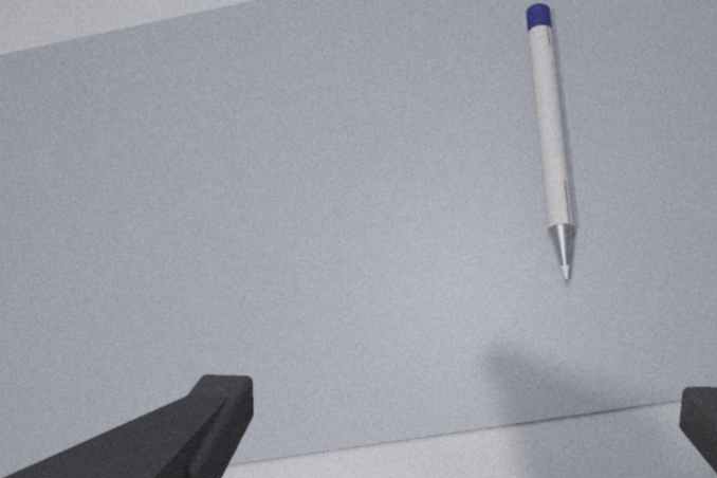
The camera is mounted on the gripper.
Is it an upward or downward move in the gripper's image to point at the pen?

up

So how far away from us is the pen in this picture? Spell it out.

twenty-seven centimetres

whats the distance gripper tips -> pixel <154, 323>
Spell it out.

nineteen centimetres

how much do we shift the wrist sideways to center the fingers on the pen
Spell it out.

right four centimetres

